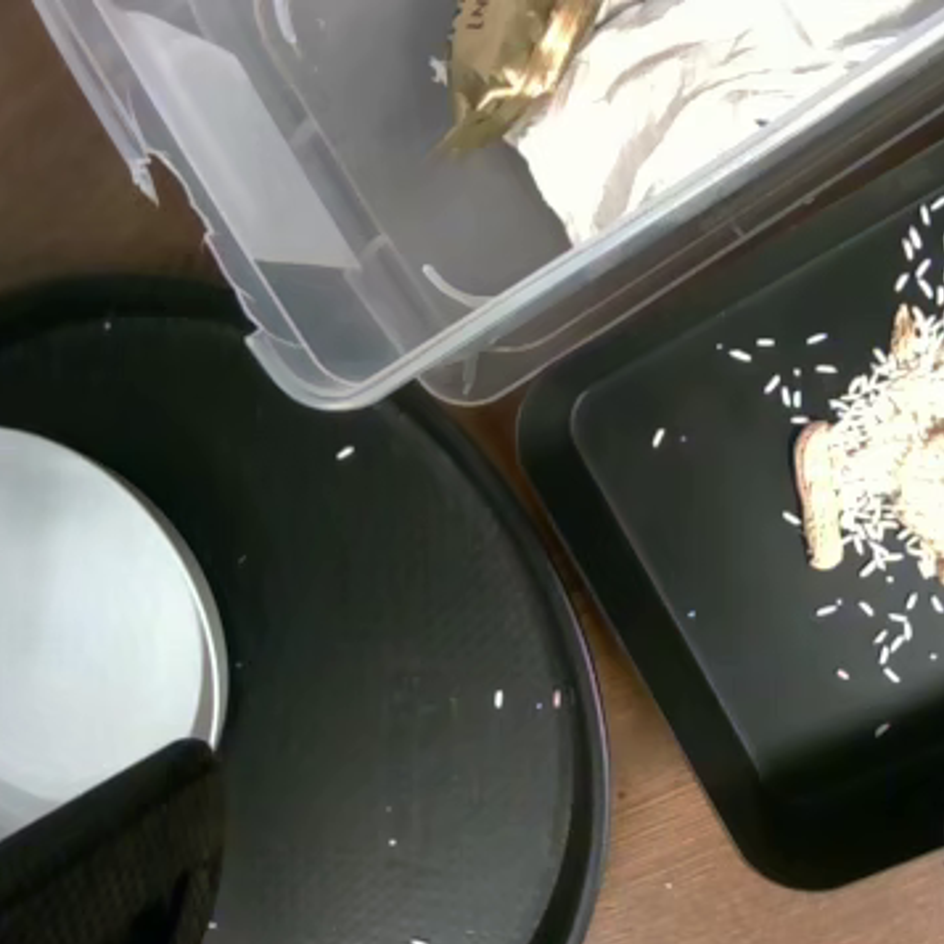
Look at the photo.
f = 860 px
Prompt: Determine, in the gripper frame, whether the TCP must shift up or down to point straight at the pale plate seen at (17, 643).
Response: down

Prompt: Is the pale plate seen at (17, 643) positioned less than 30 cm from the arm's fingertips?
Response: no

